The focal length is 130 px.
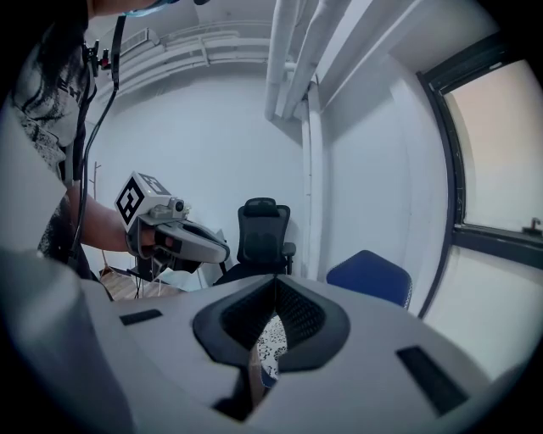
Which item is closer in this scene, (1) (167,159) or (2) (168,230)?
(2) (168,230)

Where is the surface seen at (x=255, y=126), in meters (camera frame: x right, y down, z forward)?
(-0.200, -0.991, 1.281)

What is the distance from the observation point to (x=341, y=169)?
0.887 meters

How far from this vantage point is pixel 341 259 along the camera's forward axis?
90.0 cm

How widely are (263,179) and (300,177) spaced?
16.44 inches

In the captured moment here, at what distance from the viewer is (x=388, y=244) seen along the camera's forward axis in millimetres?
496

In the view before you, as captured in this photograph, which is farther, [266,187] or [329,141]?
[266,187]

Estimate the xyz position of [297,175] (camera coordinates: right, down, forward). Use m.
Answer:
(0.267, -0.436, 1.383)

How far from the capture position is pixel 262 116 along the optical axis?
127.5 cm

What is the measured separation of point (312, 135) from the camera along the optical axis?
0.840 m

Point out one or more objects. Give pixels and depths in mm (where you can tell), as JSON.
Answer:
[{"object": "blue chair", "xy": [369, 275], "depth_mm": 399}, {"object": "cushion", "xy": [269, 344]}]

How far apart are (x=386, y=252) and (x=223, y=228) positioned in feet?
4.562

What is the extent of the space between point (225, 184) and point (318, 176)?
0.952 metres

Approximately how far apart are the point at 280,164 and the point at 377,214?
3.507ft

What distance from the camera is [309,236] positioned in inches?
39.02

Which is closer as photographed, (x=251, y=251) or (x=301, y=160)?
(x=251, y=251)

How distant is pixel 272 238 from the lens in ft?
3.833

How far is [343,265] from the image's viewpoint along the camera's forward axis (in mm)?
563
